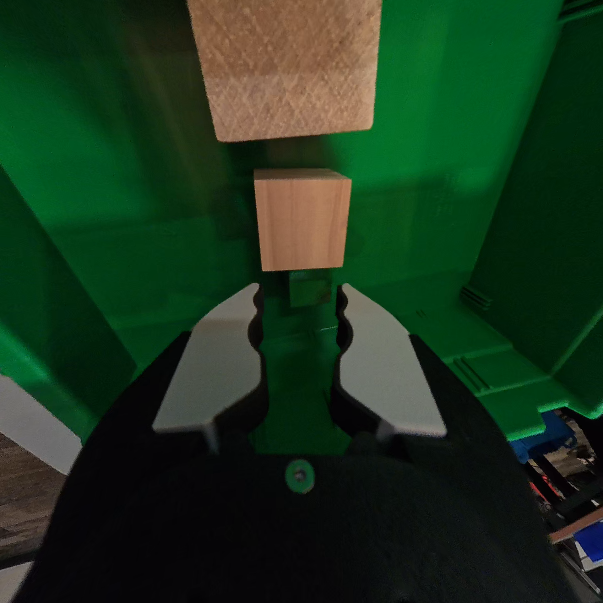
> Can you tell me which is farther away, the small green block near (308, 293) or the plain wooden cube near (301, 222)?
Probably the small green block.
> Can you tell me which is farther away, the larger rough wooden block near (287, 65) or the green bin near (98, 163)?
Probably the green bin.
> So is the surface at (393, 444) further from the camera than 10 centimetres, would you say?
no
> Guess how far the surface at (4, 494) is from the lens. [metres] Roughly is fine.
It's about 1.38 metres away.
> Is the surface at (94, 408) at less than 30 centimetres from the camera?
yes
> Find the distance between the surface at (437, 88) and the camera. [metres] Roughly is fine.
Looks like 0.12 metres.
